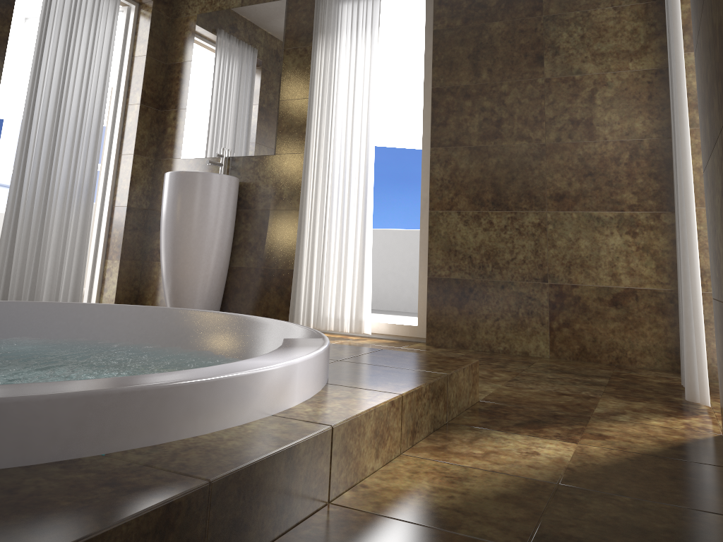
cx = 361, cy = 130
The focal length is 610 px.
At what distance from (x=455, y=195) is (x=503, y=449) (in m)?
1.98

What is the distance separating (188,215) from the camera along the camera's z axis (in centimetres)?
359

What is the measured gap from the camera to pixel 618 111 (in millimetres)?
3079

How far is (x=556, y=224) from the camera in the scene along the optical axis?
3.09m

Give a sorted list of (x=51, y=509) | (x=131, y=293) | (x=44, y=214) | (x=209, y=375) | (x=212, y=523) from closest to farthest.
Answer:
(x=51, y=509), (x=212, y=523), (x=209, y=375), (x=44, y=214), (x=131, y=293)

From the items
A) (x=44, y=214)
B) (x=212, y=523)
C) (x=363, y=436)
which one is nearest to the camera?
(x=212, y=523)

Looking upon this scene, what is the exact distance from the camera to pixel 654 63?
3.06 metres

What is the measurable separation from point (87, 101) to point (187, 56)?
846 mm

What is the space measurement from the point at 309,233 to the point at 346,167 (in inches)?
17.7

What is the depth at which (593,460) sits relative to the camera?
1.36 meters

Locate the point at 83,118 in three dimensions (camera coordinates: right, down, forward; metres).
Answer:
(-1.72, -0.08, 3.77)

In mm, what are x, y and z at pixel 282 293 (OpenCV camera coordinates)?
(-479, 981, 3683)

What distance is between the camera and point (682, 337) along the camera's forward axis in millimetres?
2267

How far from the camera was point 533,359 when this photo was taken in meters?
2.91

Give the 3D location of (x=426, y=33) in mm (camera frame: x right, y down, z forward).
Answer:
(402, -598, 3753)

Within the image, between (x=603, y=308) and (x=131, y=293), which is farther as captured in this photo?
(x=131, y=293)

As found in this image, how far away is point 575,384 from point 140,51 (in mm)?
3501

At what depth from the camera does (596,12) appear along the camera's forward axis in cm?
323

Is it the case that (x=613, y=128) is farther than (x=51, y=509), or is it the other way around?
(x=613, y=128)

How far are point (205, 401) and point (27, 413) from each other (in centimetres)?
27

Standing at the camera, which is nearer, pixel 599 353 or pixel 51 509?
pixel 51 509

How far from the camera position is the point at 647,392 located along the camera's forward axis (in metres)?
2.21

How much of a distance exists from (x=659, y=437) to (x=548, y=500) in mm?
647
